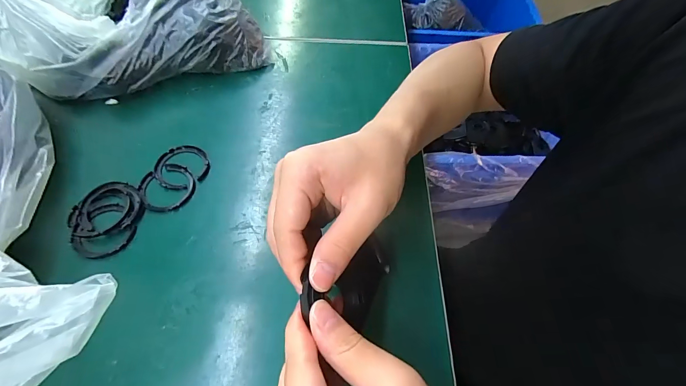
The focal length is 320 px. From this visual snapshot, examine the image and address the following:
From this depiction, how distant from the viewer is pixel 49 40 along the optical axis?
303 mm

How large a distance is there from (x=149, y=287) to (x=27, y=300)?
0.092 meters

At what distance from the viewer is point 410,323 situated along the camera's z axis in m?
0.259

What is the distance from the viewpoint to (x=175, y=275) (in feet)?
0.870

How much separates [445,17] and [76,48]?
113.3 centimetres

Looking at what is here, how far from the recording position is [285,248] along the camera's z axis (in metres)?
0.179

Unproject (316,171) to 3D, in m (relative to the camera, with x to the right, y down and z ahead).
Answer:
(-0.015, -0.012, 0.184)

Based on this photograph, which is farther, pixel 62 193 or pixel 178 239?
pixel 62 193

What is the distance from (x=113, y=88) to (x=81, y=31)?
5.5 cm

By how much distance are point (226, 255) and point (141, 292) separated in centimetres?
6.9

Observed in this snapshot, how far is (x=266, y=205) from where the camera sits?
0.304 m

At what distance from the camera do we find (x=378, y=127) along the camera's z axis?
220 millimetres

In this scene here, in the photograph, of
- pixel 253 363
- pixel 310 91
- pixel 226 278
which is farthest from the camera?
pixel 310 91

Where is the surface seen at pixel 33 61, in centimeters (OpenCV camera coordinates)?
(-28.2, -12.0, 29.2)

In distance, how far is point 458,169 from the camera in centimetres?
71.1

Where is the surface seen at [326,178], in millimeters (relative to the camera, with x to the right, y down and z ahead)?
(-9, -9, 188)

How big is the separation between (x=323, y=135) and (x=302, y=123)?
0.092 ft

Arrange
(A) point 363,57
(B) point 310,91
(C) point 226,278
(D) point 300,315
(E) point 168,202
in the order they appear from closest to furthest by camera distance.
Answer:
(D) point 300,315 < (C) point 226,278 < (E) point 168,202 < (B) point 310,91 < (A) point 363,57

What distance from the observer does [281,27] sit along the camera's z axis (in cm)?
44.4

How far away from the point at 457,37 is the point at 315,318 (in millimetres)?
1008

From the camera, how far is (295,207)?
18.0 centimetres

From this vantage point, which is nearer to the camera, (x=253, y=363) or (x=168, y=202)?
(x=253, y=363)

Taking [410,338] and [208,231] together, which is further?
[208,231]
